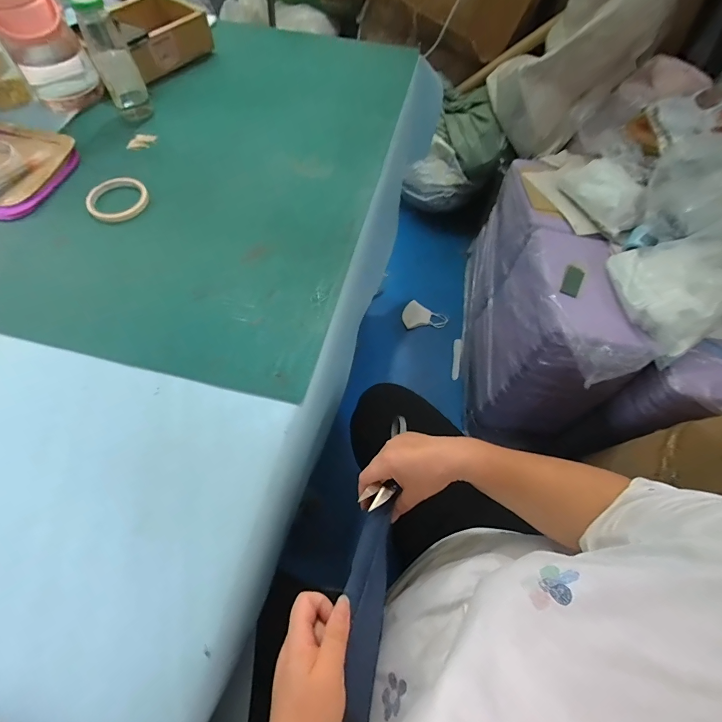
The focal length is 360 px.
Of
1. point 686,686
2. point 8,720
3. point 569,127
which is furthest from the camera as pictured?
point 569,127

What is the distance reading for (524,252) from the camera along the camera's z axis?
3.082 ft

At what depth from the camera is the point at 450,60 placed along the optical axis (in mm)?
1235

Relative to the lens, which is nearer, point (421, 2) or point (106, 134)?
point (106, 134)

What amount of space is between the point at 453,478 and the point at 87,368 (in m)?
0.468

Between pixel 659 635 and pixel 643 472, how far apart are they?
2.158ft

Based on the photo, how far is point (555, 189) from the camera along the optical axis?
1.015m

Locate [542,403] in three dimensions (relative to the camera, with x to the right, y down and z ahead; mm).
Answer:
(509, 120, 1019)

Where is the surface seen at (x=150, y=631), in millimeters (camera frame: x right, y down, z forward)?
(-198, 254, 342)

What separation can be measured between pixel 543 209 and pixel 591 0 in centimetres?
44.6

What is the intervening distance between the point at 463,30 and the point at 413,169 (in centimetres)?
40.6

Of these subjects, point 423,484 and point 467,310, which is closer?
point 423,484

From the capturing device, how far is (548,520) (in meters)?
0.422

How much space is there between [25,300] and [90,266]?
0.093m

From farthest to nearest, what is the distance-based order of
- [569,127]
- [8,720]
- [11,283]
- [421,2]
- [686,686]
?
[421,2]
[569,127]
[11,283]
[8,720]
[686,686]

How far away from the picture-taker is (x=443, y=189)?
1390mm

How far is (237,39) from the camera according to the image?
2.605 feet

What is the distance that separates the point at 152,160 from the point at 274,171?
21.3cm

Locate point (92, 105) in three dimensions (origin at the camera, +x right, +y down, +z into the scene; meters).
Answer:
(-0.510, -0.486, 0.690)

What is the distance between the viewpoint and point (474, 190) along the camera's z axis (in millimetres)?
1354

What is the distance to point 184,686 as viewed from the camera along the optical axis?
0.321 m

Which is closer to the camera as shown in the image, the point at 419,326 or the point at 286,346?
the point at 286,346

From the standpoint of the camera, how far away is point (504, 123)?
45.92 inches
